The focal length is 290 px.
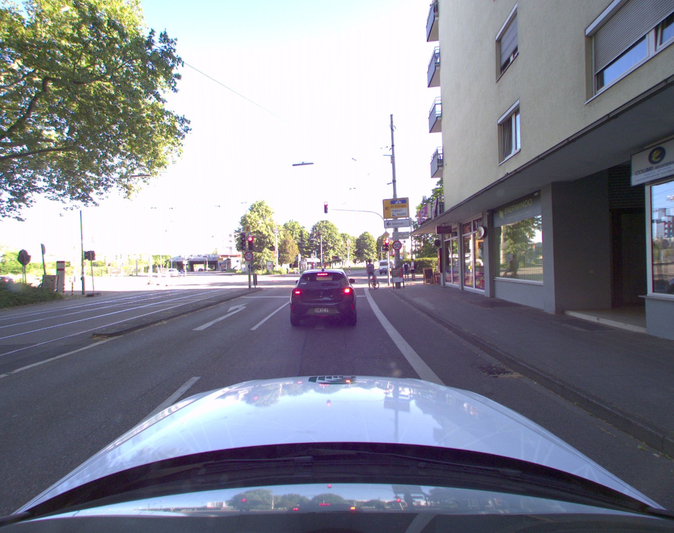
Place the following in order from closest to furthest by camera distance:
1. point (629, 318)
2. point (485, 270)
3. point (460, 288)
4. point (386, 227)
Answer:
point (629, 318) < point (485, 270) < point (460, 288) < point (386, 227)

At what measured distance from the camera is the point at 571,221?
7188 millimetres

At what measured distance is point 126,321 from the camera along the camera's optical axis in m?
8.12

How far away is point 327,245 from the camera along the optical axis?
7812 cm

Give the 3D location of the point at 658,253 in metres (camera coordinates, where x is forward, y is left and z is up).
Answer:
(4.96, -5.28, 0.21)

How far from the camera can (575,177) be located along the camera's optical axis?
6881 mm

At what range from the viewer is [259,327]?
710 centimetres

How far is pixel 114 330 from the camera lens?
6.39 metres

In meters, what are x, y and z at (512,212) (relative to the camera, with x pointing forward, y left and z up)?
(9.27, -5.48, 1.65)

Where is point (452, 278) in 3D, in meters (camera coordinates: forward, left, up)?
(15.45, -6.02, -0.60)

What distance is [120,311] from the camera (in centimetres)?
1039

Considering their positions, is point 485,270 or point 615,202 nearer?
point 615,202

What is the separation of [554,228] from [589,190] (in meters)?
1.17

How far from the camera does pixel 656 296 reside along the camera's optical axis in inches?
193

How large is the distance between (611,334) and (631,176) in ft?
8.86

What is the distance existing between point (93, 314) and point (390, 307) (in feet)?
33.9

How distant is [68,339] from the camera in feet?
19.8

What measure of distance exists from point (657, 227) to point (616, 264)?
2.91m

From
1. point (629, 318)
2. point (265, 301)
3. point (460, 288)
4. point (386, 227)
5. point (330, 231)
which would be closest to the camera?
point (629, 318)

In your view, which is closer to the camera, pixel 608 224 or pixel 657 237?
pixel 657 237

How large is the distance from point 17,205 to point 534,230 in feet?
92.5

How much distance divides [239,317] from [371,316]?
4.01 m

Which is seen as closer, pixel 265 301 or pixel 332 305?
pixel 332 305
